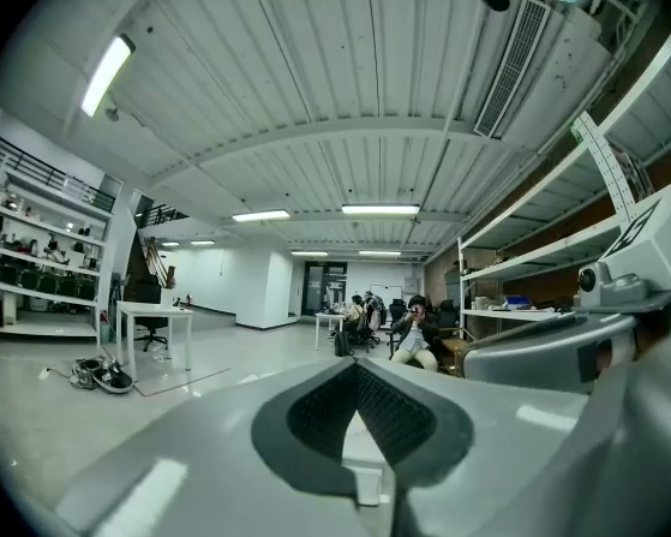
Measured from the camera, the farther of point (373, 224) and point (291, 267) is point (291, 267).
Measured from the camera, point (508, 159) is 149 centimetres away.
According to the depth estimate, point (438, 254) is 450 centimetres from the camera.
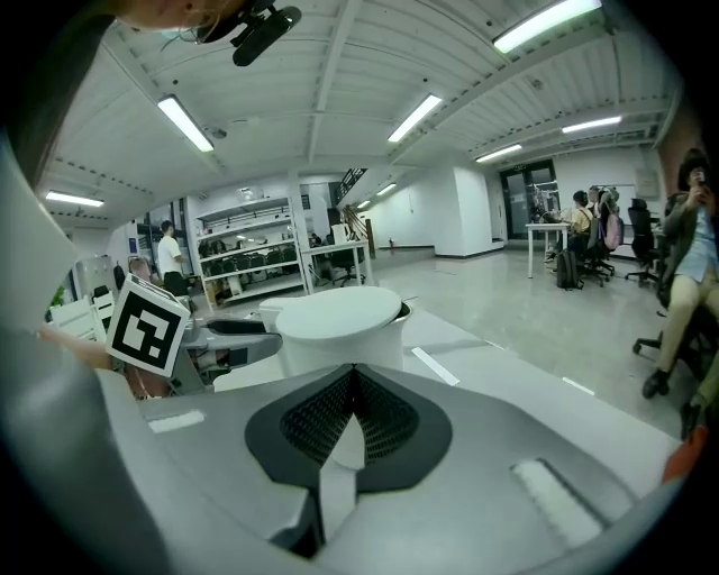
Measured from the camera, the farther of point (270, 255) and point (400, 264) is point (400, 264).
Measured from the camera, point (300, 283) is 322 centimetres away.
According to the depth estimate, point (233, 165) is 267 centimetres from the camera.
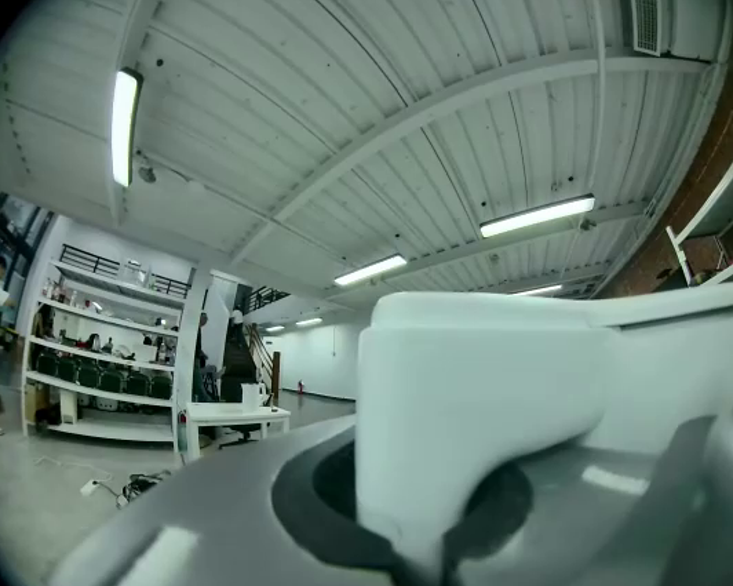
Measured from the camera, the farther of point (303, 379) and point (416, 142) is point (303, 379).
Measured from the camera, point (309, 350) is 559 centimetres away.
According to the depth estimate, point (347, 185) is 201 centimetres from the camera.
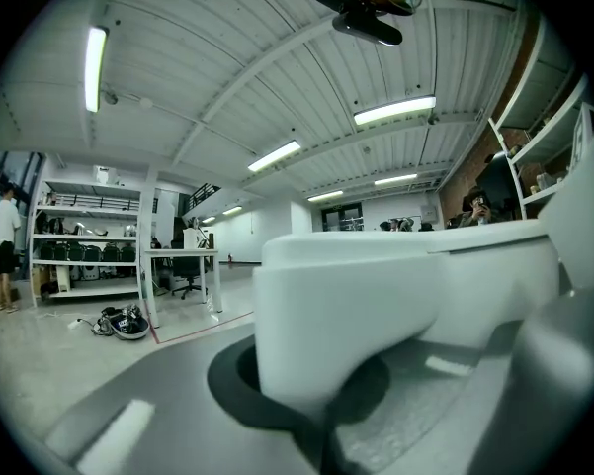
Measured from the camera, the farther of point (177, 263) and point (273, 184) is point (273, 184).
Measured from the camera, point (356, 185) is 436 centimetres away.
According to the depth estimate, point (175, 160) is 241 centimetres from the camera.
